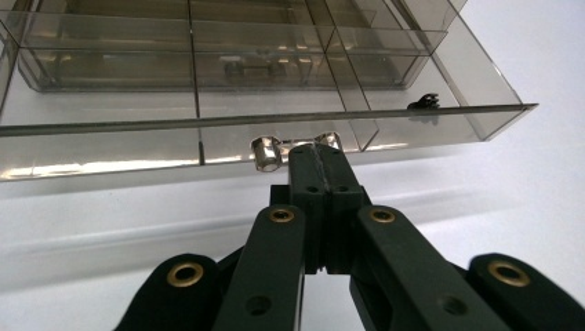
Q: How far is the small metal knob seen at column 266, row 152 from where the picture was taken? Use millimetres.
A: Approx. 95 millimetres
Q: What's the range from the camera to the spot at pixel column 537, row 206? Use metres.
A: Approx. 0.179 metres
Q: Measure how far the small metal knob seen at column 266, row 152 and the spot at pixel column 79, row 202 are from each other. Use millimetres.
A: Approx. 96 millimetres
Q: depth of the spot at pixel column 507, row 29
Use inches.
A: Approx. 12.1 inches
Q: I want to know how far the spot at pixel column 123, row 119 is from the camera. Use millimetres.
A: Approx. 159 millimetres
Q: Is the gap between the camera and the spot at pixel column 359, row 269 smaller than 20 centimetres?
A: Yep
